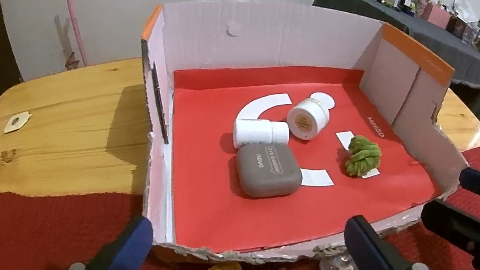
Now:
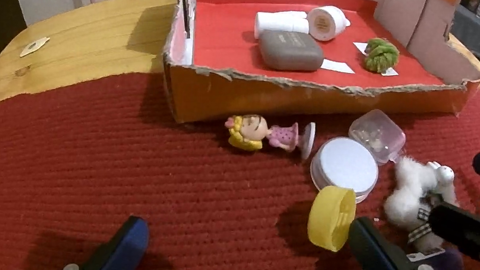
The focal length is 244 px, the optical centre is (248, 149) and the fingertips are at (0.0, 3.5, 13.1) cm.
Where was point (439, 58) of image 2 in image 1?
[425, 143]
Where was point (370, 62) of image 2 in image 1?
[350, 167]
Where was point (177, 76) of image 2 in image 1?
[158, 249]
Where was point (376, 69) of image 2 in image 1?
[356, 174]
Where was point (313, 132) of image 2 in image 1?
out of view
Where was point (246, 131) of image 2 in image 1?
out of view
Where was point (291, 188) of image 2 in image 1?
out of view
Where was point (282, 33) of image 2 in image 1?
[260, 151]
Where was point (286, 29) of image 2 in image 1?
[265, 140]
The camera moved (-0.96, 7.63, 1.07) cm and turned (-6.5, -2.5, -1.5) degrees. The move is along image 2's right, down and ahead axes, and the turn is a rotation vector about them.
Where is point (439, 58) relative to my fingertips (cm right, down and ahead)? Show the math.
Same point in image 1: (425, 143)
Lens distortion: too large to triangulate
Estimated depth: about 20.2 cm
Right of the camera: about 22.0 cm
Down from the camera: about -10.4 cm
From the fingertips = (right, down, depth) - fingertips = (22.0, -10.4, 20.2) - (0.0, 3.5, 13.1) = (22.0, -13.9, 7.1) cm
Would the fingertips close on that exact spot? no
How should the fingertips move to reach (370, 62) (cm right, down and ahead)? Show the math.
Same point in image 1: (350, 167)
Lens distortion: too large to triangulate
Estimated depth: about 19.6 cm
Right of the camera: about 11.3 cm
Down from the camera: about -8.1 cm
From the fingertips = (right, down, depth) - fingertips = (11.3, -8.1, 19.6) - (0.0, 3.5, 13.1) = (11.3, -11.6, 6.5) cm
Would the fingertips close on that exact spot? no
